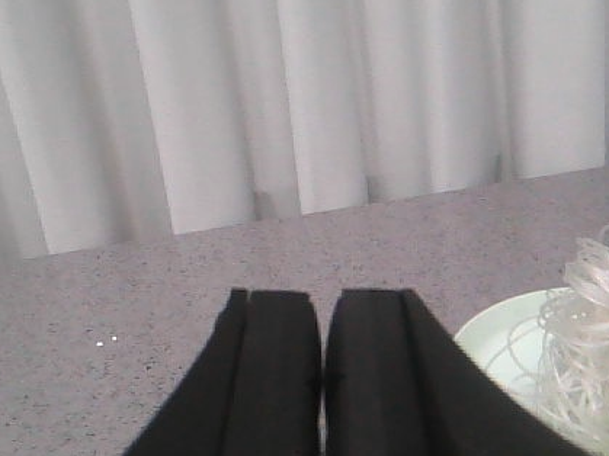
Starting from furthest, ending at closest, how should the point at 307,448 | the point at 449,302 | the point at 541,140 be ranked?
the point at 541,140 → the point at 449,302 → the point at 307,448

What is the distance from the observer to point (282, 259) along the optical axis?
2.083ft

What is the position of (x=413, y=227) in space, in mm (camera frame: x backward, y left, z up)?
(-656, -101, 1)

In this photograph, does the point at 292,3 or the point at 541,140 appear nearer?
the point at 292,3

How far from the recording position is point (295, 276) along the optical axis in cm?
60.0

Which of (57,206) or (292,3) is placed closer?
(292,3)

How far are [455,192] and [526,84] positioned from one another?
13.1cm

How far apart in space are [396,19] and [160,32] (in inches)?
8.77

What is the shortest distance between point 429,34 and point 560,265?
249 mm

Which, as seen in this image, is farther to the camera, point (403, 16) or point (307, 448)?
point (403, 16)

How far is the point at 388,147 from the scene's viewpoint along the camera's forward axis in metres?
0.739

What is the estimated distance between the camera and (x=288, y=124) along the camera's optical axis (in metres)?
0.711

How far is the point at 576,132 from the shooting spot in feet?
2.339

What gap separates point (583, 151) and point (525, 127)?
6.3 centimetres

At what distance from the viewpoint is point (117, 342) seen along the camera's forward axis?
0.548 meters

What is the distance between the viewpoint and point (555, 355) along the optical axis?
37.0 cm

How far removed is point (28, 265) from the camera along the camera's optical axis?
27.67 inches

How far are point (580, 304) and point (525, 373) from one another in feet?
0.313

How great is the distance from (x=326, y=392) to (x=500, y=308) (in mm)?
402

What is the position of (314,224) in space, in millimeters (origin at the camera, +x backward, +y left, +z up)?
(-694, -10, 4)

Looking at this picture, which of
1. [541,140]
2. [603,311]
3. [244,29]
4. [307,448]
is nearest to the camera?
[307,448]

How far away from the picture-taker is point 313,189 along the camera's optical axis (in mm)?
712

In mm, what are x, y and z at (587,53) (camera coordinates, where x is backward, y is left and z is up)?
(-677, -275, 170)
